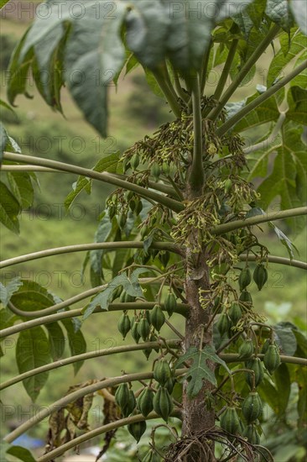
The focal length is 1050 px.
<question>farther from camera: the large lobed leaf seen at (200, 368) or the papaya leaf seen at (33, 358)?</question>
<answer>the papaya leaf</answer>
<question>What's the distance to the cluster of papaya fruit seen at (148, 398) from the camera position? Round it.</question>
<answer>around 2.2 metres</answer>
<question>What's the z-distance of the unripe papaya seen at (163, 403) from the camera? Round it.</question>
<answer>around 2.2 metres</answer>
<question>Camera distance of the curved stalk seen at (80, 396)? Round it.</question>
<answer>around 2.3 metres</answer>
<question>Tell me: the spot at pixel (103, 231) or the spot at pixel (29, 70), which is nearer the camera?</question>
<answer>the spot at pixel (29, 70)</answer>
<question>Say the depth of the spot at pixel (204, 217). Round it.</question>
<answer>around 2.2 metres</answer>
<question>What's the depth of the spot at pixel (167, 136) in this frame? Round it.</question>
<answer>around 2.3 metres</answer>
